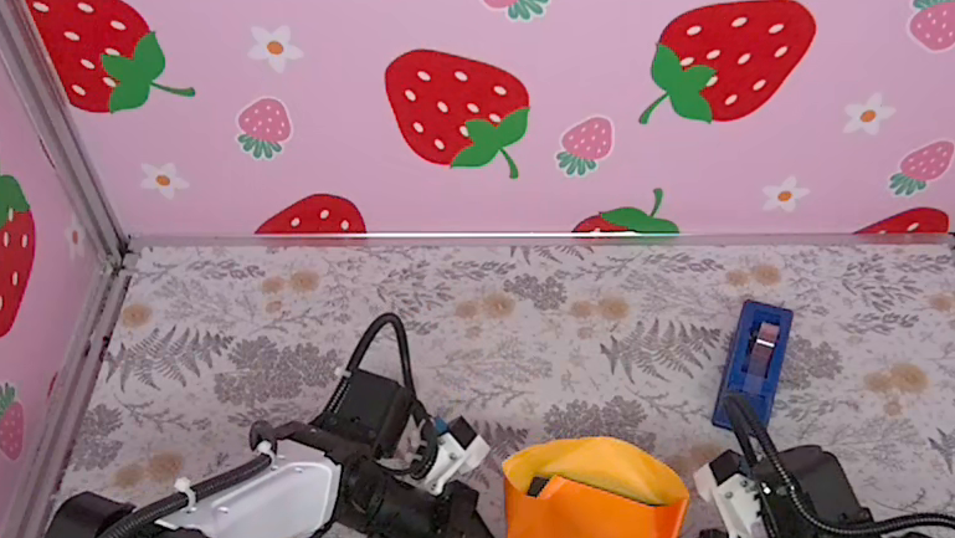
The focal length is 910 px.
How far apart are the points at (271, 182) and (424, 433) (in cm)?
50.3
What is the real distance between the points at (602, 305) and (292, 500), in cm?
63.3
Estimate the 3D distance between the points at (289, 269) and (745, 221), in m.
0.634
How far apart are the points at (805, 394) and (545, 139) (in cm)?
45.0
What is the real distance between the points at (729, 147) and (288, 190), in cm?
58.4
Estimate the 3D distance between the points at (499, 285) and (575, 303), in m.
0.104
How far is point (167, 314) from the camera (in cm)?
115.8
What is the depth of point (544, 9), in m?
1.024
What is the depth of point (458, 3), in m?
1.015
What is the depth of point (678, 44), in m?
1.065
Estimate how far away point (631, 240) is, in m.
1.263
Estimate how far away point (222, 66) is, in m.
1.076
